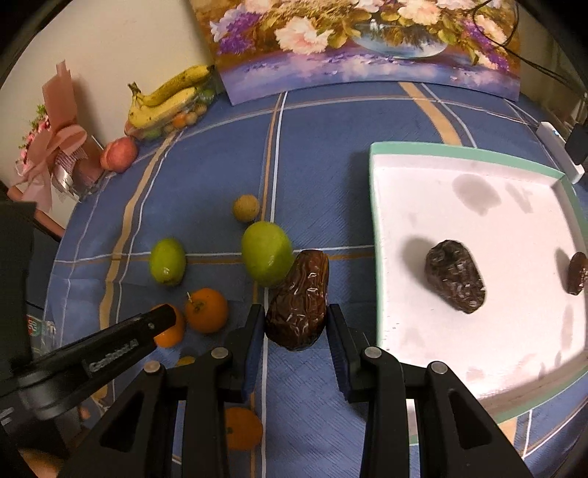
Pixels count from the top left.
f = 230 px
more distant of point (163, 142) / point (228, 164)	point (163, 142)
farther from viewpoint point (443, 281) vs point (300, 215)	point (300, 215)
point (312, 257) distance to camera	0.12 meters
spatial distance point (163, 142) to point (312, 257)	0.41 meters
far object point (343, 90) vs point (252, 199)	point (343, 90)
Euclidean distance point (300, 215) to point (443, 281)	0.13 meters
